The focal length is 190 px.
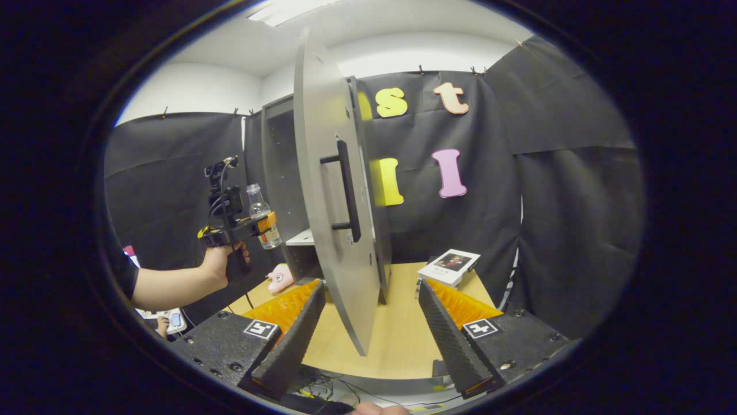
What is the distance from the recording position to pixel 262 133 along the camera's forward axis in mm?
553

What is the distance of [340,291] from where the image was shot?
22.2 cm

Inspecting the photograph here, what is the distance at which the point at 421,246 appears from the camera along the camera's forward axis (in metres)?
0.892

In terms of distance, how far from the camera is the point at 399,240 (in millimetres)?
900

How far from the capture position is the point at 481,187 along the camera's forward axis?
81.8 centimetres

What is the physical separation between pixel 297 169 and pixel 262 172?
484 millimetres

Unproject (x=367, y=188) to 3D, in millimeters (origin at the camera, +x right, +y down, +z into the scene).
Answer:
(-7, -76, 523)

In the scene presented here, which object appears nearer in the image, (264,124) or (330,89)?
(330,89)

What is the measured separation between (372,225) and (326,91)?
0.418 meters

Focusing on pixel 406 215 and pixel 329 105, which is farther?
pixel 406 215

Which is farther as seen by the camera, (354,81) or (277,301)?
(354,81)

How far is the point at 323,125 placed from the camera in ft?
0.749

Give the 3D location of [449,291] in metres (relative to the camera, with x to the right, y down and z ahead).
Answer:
(0.059, 0.067, 0.115)

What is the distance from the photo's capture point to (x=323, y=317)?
1.808 feet

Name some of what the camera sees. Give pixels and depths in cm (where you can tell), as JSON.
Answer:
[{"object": "bottle", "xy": [257, 203]}, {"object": "small box", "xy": [449, 267], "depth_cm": 59.7}, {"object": "bench", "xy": [397, 334], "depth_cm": 45.3}, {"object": "open cabinet door", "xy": [328, 219], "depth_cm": 22.2}]

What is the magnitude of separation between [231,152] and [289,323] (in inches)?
51.62

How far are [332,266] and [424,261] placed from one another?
0.741m

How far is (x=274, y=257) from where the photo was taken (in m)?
1.122
